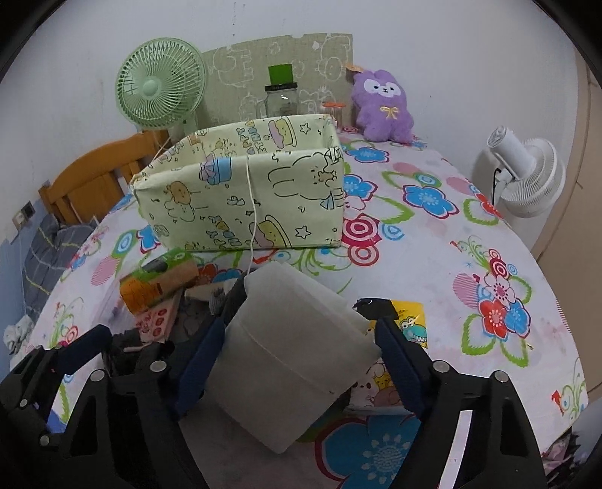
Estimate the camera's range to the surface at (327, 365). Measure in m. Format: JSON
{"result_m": 0.100}
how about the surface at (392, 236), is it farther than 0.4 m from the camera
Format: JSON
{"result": false}
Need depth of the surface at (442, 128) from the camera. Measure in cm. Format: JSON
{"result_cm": 52.0}
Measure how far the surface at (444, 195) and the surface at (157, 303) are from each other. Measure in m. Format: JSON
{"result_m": 0.367}
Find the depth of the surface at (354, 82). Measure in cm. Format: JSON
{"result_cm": 43.3}
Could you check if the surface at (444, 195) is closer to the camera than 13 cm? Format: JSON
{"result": false}
